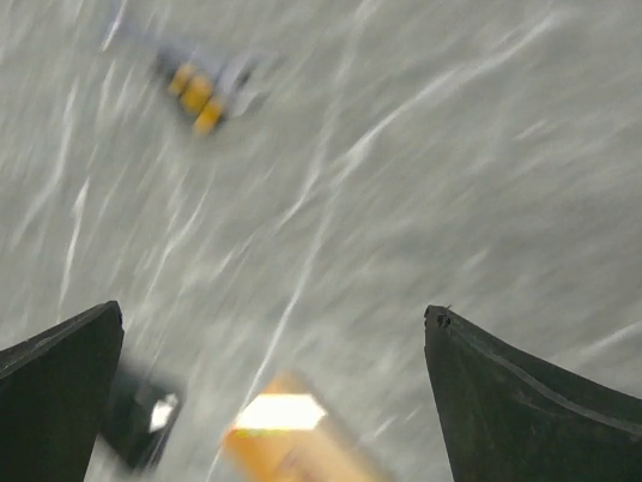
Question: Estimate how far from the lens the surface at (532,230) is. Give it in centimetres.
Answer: Roughly 29.5 centimetres.

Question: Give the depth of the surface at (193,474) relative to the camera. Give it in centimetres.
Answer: Around 30.9 centimetres.

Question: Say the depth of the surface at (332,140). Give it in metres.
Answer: Close to 0.356 metres.

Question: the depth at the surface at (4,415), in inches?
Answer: Around 3.4 inches.

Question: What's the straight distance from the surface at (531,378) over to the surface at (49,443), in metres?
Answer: Around 0.096 metres, point to point.

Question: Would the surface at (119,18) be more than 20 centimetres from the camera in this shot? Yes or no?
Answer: Yes.

